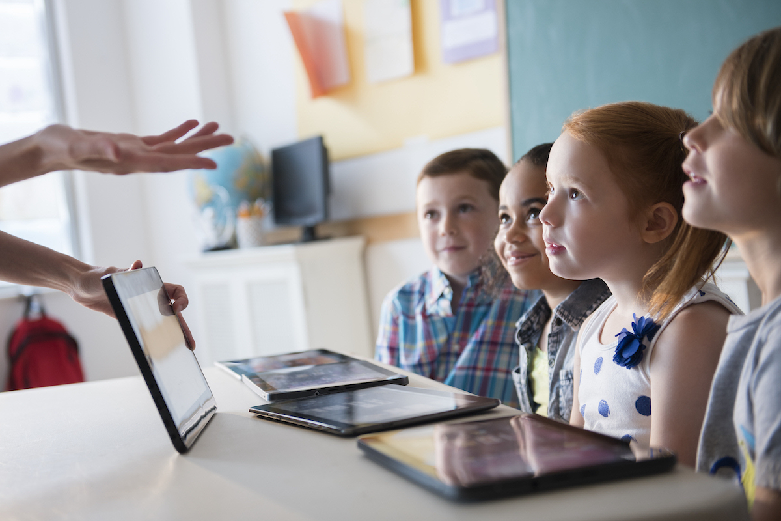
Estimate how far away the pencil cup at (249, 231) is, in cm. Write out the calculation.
Opposite edges: (250, 216), (250, 247)
Physical span ≈ 15.5 cm
Span in pixels = 247 - 216 = 31 px
Focal length ≈ 660 px
Distance = focal length * physical span / span in pixels = 660 * 15.5 / 31 = 330.0 cm
